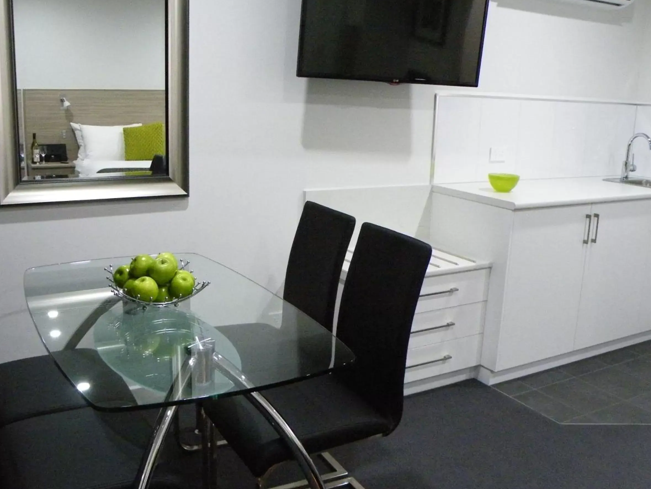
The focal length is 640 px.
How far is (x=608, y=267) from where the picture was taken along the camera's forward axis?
3.46 meters

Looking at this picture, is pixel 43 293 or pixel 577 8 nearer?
pixel 43 293

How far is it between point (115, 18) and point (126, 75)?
219mm

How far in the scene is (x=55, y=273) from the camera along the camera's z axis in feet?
7.33

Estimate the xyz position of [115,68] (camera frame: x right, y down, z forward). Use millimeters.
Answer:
(-827, -694, 2475)

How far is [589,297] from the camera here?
134 inches

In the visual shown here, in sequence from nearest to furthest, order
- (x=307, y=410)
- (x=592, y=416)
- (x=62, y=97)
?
(x=307, y=410)
(x=62, y=97)
(x=592, y=416)

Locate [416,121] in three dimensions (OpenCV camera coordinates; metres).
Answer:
(0.47, -0.64, 3.28)

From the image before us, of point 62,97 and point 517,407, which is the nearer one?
point 62,97

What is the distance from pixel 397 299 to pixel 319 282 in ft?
1.60

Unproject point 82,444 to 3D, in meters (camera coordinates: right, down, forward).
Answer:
(-0.62, 0.51, 1.62)

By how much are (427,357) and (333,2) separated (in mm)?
1655

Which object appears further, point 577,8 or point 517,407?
point 577,8

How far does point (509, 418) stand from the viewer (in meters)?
2.87

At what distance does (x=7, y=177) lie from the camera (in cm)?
233

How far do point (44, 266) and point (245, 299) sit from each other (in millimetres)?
775

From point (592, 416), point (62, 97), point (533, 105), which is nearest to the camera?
point (62, 97)

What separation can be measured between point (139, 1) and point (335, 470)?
196 cm

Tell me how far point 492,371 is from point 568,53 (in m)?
1.98

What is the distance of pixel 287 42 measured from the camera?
282 centimetres

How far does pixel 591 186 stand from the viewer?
12.0 feet

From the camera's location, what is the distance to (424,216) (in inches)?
135

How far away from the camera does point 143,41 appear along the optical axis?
2.50m
